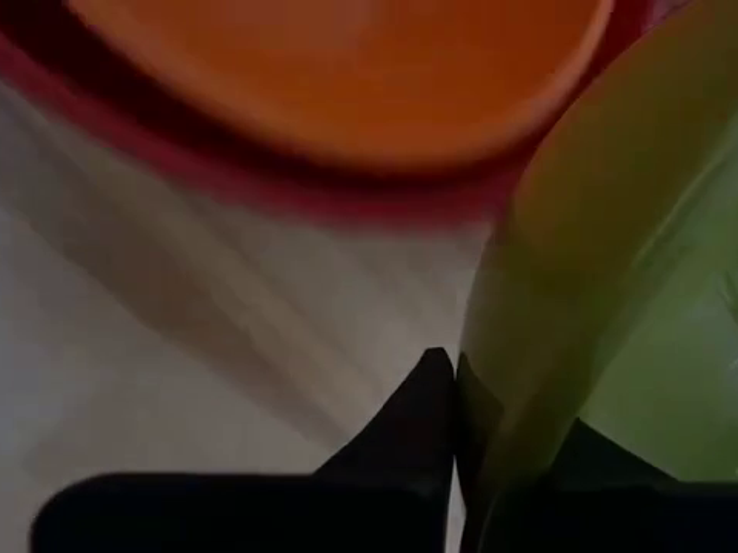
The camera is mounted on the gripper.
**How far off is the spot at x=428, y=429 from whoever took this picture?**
67 millimetres

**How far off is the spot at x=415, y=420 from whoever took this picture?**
69 millimetres

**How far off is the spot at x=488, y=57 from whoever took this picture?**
185 millimetres

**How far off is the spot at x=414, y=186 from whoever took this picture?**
162 millimetres

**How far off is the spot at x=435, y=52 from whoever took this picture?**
187 millimetres

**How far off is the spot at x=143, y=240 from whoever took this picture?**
210 millimetres

